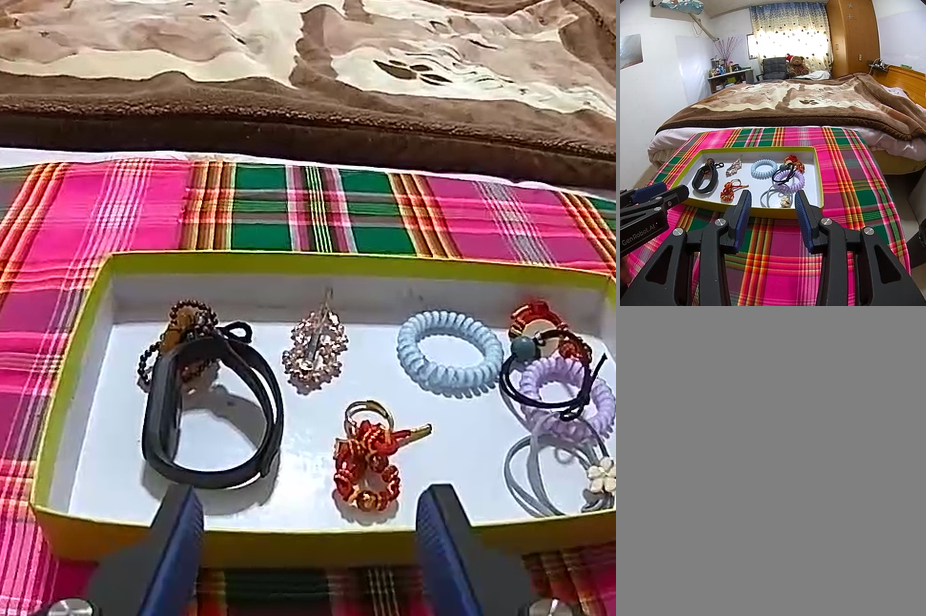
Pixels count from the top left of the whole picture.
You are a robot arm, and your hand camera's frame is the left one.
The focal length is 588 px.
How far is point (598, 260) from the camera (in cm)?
36.7
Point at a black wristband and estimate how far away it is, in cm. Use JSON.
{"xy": [212, 423], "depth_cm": 24.3}
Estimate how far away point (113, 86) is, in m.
0.66
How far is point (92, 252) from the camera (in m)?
0.33
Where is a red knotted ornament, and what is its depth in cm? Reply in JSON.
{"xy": [369, 462], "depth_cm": 22.5}
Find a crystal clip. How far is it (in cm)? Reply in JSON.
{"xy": [317, 342], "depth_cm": 27.8}
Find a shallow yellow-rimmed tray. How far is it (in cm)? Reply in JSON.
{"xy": [95, 307], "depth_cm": 25.6}
